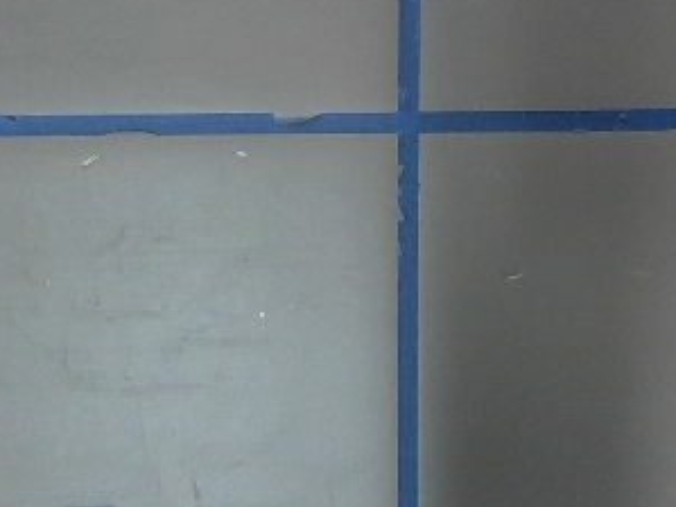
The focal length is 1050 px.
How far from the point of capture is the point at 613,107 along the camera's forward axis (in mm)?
488

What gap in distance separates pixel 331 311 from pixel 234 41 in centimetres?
13.5

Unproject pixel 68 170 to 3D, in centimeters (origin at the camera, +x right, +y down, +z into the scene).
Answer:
(-12.8, -3.9, 50.0)

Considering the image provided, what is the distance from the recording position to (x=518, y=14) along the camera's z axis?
48.6 cm

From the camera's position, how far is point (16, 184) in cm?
50.2

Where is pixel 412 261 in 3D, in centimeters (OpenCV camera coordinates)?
(3.5, 0.4, 49.6)

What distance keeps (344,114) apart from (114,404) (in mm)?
178

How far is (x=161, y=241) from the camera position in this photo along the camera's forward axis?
50.1 centimetres

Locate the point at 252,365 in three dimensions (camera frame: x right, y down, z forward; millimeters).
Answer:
(-41, 54, 502)

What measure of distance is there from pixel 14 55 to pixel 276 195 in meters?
0.140

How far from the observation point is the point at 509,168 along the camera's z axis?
492 millimetres

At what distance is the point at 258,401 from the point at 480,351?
0.358 ft

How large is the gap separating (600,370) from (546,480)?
0.059m

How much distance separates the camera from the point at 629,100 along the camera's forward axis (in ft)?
1.600

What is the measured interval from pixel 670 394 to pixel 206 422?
222 millimetres

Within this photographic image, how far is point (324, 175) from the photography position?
1.625ft

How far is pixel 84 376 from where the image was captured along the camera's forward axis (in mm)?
506

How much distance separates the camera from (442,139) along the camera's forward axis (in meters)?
0.492
